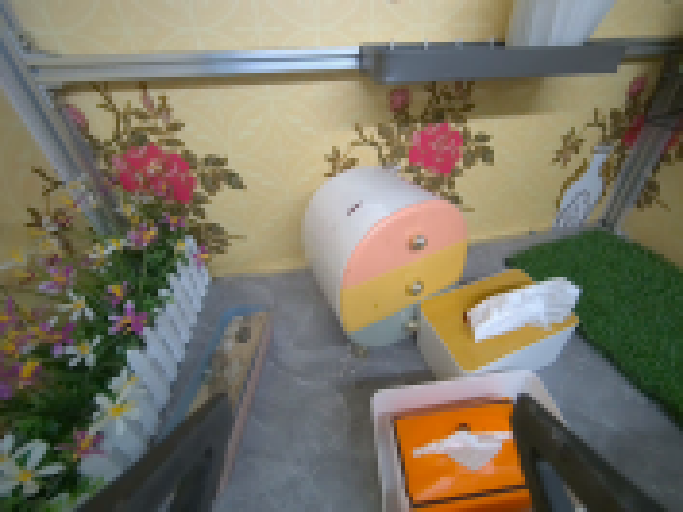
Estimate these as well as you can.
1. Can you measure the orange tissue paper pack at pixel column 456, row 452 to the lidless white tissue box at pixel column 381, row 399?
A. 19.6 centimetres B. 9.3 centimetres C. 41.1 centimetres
B
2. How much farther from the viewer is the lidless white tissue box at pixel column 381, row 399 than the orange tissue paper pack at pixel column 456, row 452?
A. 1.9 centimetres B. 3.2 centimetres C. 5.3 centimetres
C
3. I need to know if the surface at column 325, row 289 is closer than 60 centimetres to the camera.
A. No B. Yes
B
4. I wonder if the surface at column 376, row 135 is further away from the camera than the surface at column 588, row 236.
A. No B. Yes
A
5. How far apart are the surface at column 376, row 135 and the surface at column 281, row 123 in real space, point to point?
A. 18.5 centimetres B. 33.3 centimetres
A
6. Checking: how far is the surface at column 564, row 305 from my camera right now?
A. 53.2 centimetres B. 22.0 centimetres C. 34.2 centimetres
C
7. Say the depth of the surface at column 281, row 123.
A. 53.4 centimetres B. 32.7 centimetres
A
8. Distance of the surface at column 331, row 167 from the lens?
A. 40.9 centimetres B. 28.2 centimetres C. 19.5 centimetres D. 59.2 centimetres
D
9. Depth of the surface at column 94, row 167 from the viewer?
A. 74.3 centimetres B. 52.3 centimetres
B
